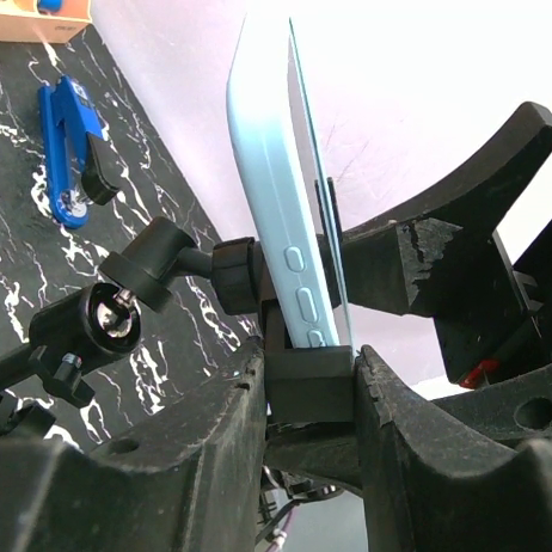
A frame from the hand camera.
(1) I want to know the distance between the gripper fingertips and the phone near (287, 188). No need to be exact.
Solution: 6 centimeters
